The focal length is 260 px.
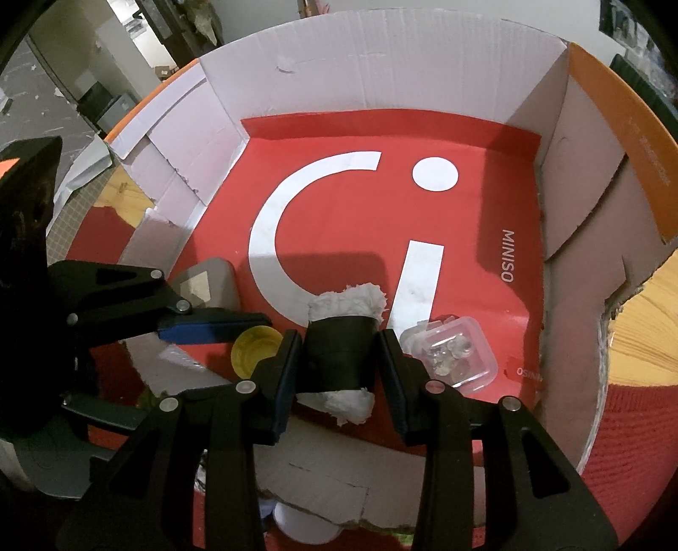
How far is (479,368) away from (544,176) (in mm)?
130

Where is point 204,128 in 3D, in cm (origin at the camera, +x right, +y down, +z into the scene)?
(-11.0, -11.8, 17.3)

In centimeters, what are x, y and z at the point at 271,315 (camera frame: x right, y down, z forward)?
(-3.6, 2.5, 13.9)

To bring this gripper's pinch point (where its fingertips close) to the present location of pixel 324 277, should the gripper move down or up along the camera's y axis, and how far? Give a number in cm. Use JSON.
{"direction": "up", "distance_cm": 3.3}

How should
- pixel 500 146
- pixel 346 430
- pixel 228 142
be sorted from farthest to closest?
1. pixel 228 142
2. pixel 500 146
3. pixel 346 430

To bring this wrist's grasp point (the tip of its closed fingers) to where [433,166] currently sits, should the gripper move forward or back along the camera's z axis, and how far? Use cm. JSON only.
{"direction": "forward", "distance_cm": 2.5}

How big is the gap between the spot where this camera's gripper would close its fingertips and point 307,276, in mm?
41

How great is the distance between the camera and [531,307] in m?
0.106

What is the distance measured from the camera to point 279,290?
0.144 meters

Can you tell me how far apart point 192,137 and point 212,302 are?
13.7cm

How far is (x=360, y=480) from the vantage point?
71mm

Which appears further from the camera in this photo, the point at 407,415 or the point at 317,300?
the point at 317,300

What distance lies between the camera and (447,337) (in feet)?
0.324

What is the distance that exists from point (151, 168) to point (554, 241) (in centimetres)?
26.1

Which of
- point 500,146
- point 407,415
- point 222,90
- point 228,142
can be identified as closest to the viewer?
point 407,415

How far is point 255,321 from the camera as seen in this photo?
0.406ft

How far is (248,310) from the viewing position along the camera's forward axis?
14.3 centimetres

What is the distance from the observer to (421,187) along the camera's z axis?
0.152 metres

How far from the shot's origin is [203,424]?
0.060 m

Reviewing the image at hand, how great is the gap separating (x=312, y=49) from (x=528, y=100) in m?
0.141

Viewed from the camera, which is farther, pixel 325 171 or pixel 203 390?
pixel 325 171

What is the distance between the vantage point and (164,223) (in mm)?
165

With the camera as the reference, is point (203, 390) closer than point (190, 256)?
Yes

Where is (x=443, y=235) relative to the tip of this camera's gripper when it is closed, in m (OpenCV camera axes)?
(0.058, -0.056, 0.007)

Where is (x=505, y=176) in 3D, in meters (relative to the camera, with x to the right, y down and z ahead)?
(0.110, -0.061, 0.136)

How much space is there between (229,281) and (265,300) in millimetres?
23
